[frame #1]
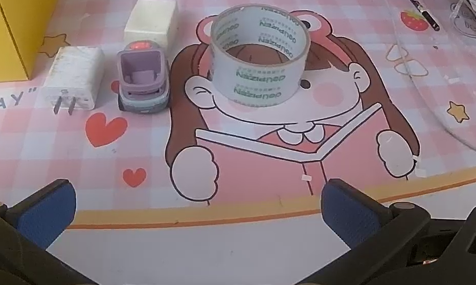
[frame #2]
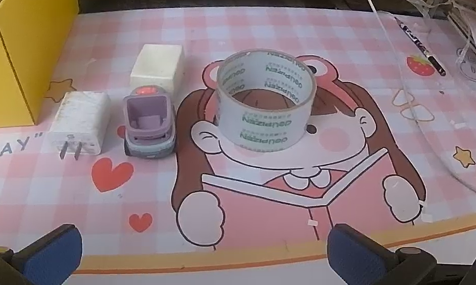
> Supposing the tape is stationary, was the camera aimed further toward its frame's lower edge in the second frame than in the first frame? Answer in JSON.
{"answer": "no"}
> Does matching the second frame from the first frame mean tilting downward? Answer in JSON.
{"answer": "no"}
